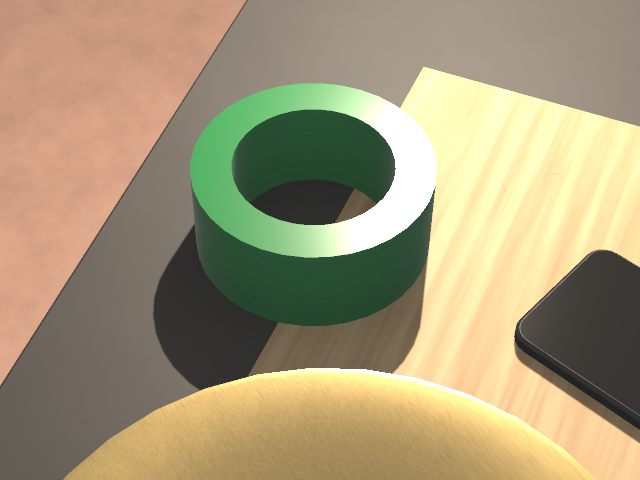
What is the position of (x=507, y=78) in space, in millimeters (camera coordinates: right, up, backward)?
(103, 89, -723)

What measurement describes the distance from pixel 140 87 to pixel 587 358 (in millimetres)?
1247

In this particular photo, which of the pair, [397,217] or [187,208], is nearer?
[397,217]

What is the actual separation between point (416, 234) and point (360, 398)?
82 millimetres

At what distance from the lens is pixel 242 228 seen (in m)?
0.581

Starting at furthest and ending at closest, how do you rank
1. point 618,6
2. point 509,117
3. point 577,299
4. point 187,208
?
point 618,6
point 509,117
point 187,208
point 577,299

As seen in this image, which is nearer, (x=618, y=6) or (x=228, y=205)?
(x=228, y=205)

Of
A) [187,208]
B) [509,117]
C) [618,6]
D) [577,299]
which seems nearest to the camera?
[577,299]

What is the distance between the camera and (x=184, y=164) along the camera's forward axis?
676mm

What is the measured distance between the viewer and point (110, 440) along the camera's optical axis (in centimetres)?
54.5

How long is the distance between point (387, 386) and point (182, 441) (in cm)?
9.0

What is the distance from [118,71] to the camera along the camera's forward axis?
5.816ft

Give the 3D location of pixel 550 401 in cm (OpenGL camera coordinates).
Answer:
(10.1, -7.1, -57.9)

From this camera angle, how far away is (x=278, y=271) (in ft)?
1.904

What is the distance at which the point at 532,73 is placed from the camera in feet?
2.383

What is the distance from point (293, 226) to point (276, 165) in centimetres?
8.0

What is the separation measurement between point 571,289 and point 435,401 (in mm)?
96

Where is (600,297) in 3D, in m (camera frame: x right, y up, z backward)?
(0.130, -0.027, -0.608)

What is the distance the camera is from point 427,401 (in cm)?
56.0

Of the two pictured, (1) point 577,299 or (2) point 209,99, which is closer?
(1) point 577,299

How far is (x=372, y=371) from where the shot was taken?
56.9cm

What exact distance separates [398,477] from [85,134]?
1217 millimetres

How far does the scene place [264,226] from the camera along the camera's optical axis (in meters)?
0.582
